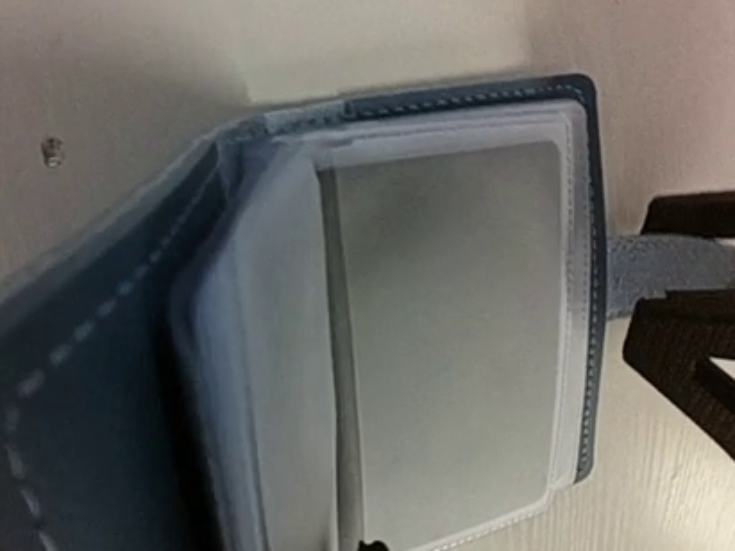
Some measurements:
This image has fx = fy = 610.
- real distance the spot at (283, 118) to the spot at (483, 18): 0.047 m
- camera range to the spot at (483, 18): 0.113 m
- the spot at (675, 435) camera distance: 0.184 m
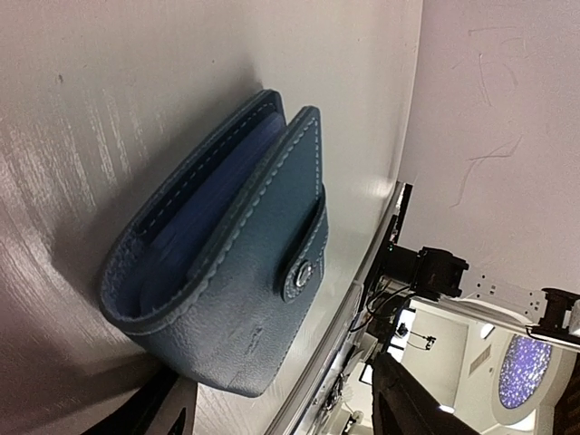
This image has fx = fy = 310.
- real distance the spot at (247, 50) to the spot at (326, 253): 0.185 m
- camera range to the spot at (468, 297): 0.436 m
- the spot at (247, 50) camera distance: 0.078 m
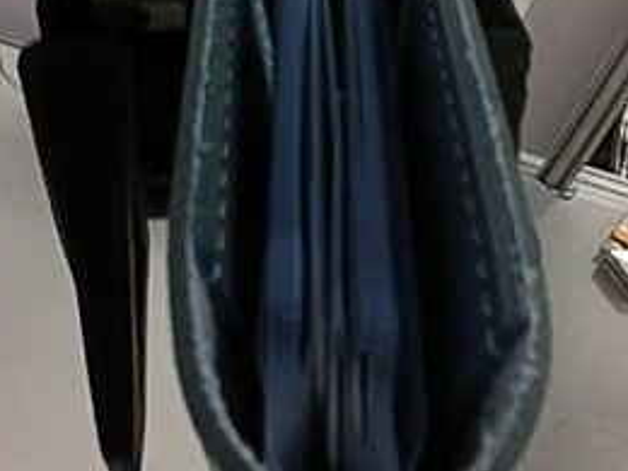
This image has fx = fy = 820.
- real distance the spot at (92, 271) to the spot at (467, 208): 0.095 m
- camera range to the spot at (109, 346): 0.140 m
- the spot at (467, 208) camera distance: 0.064 m
